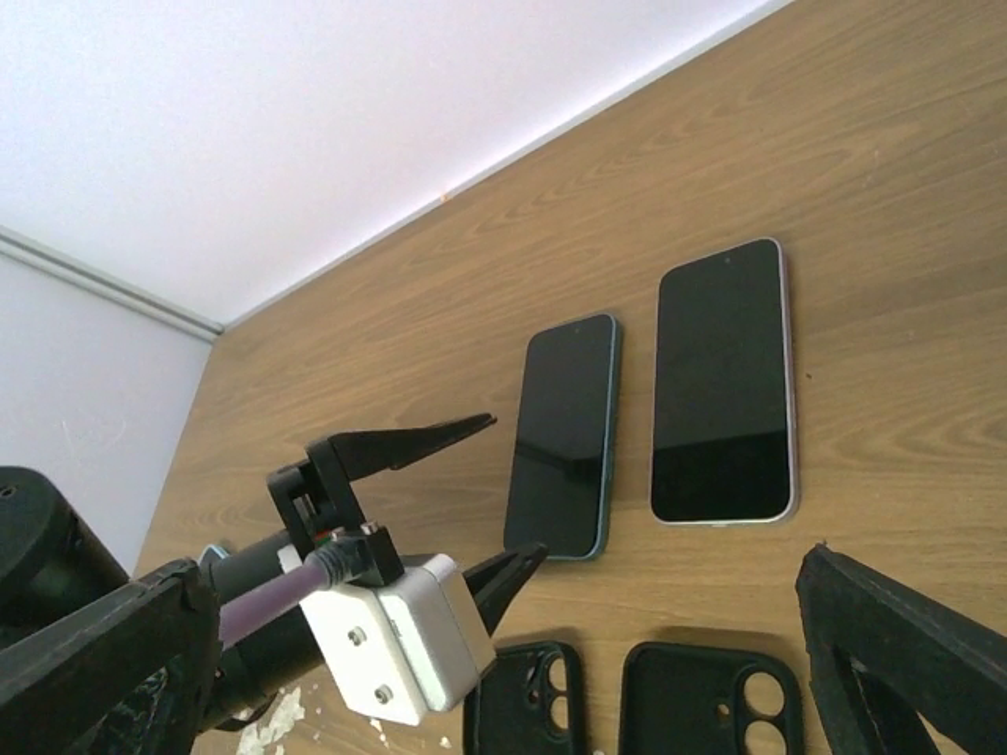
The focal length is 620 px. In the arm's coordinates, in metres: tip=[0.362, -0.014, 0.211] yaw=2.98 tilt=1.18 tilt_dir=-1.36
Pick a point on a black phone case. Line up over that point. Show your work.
Black phone case: pixel (680, 688)
Where the gripper would land: (879, 694)
Offset right in the image ≈ -0.076 m
Offset up in the image ≈ 0.009 m
Image right, in the arm's axes = (cos(yaw), sin(yaw)) = (cos(2.98), sin(2.98)) = (-0.987, 0.161)
Image up, in the arm's axes = (-sin(yaw), cos(yaw)) = (-0.161, -0.987)
Move = offset right × image right + offset up × image up = -0.076 × (-0.987, 0.161) + 0.009 × (-0.161, -0.987) = (0.074, -0.021) m
Goal = tip + move = (0.362, -0.014) + (0.074, -0.021) = (0.436, -0.035) m
Distance to move = √(0.074² + (-0.021)²) = 0.077 m
Lined up before moving (within 0.02 m)? 0.077 ≥ 0.02, so no
